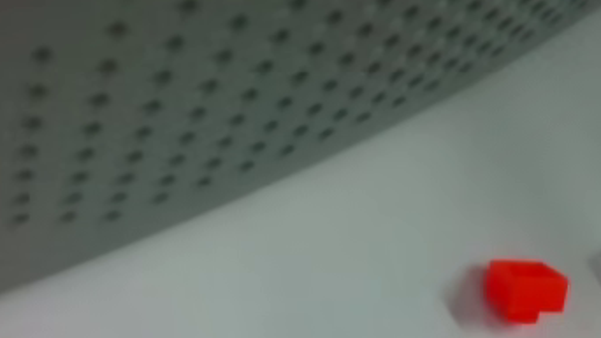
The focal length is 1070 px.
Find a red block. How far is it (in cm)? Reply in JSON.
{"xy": [521, 289], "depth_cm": 26.8}
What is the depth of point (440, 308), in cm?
27.5
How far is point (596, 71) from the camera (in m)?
0.315
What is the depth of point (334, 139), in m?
0.250
